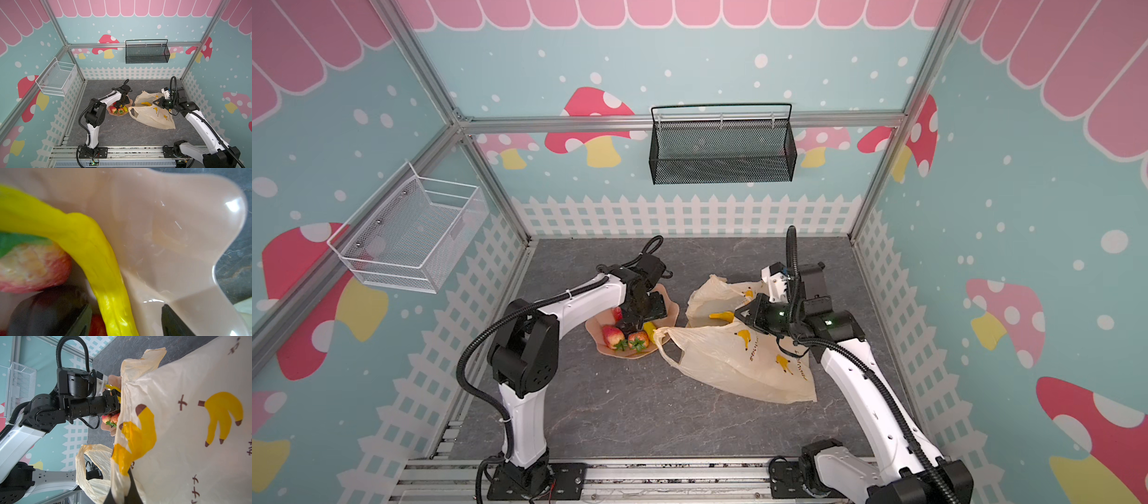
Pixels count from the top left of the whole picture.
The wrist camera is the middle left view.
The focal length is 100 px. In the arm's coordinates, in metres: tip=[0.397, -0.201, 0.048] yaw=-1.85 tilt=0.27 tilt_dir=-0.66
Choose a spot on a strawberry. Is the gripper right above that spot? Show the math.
Strawberry: at (27, 268)
Going straight down, the gripper lands at: (123, 308)
Offset right in the picture ≈ -0.068 m
Offset up in the picture ≈ 0.047 m
Picture right, in the arm's axes = (cos(yaw), sin(yaw)) = (cos(-1.85), sin(-1.85)) = (-0.276, -0.961)
Picture up, in the arm's axes = (-sin(yaw), cos(yaw)) = (0.961, -0.276)
Move = offset right × picture right + offset up × picture up = -0.068 × (-0.276, -0.961) + 0.047 × (0.961, -0.276) = (0.064, 0.052) m
Target = tip + move = (0.397, -0.201) + (0.064, 0.052) = (0.461, -0.149) m
Length of the move = √(0.064² + 0.052²) = 0.082 m
Lined up (within 0.02 m)? 0.082 ≥ 0.02, so no
